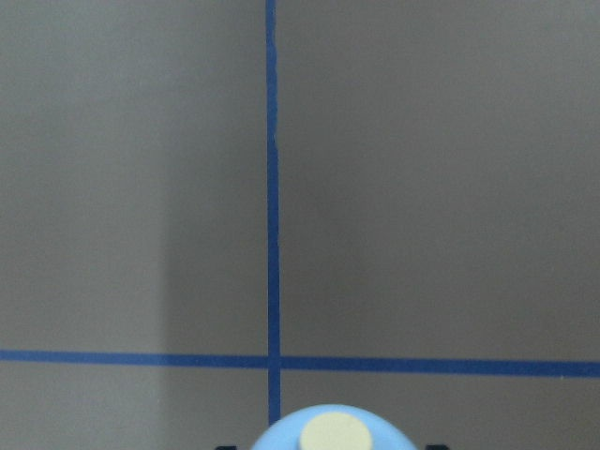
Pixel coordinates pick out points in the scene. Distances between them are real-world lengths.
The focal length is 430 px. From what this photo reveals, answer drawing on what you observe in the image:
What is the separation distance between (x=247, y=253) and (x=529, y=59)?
0.26 metres

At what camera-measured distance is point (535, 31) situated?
31.5cm

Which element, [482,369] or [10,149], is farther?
[10,149]

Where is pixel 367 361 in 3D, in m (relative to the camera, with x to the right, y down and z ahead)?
(0.050, 0.100, 0.323)

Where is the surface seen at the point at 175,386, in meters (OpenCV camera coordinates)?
(-0.105, 0.136, 0.369)

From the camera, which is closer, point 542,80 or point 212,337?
point 542,80

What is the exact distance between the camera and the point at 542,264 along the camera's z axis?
11.65 inches

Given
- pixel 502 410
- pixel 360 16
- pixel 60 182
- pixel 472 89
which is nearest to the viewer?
pixel 502 410

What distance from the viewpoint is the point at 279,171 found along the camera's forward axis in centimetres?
36.2

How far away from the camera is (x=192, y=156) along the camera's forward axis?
15.34 inches

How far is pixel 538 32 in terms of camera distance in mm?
314

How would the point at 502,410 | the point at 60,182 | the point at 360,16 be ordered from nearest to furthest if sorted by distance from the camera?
the point at 502,410
the point at 360,16
the point at 60,182

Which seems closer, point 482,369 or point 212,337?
point 482,369

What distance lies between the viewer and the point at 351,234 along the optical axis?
0.34 meters

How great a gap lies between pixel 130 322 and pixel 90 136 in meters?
0.19

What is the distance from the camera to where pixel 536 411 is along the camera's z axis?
0.940 feet

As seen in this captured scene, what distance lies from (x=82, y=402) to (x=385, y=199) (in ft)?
1.07

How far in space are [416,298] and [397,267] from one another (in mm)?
26

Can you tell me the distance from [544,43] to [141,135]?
13.48 inches

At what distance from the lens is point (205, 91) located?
15.48 inches

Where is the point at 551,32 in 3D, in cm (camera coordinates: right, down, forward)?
(18.1, -14.0, 31.1)

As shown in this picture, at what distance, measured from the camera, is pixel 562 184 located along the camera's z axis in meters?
0.30

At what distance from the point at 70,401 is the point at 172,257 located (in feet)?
0.55
